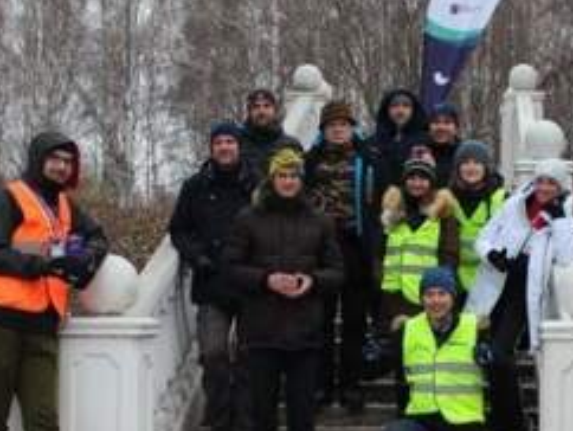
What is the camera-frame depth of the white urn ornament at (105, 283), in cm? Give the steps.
Edge pixels: (76, 295), (138, 294)
True span parallel to the image plane ≈ 30.9 cm
Apparent span = √((138 − 76)² + (295 − 294)²) = 62 px
Focal length ≈ 1380 px
Depth = focal length × true span / apparent span = 1380 × 30.9 / 62 = 687.8 cm
